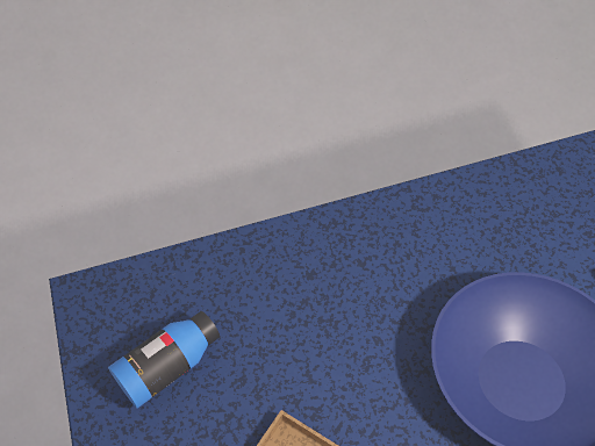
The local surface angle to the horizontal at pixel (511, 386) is 0 deg.
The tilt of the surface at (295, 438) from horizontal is 1 deg.
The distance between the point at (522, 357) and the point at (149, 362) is 33.3 cm.
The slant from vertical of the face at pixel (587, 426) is 51 deg.
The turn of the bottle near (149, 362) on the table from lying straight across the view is 41 deg.
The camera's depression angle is 54 deg.
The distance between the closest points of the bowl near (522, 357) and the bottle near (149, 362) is 18.9 cm.
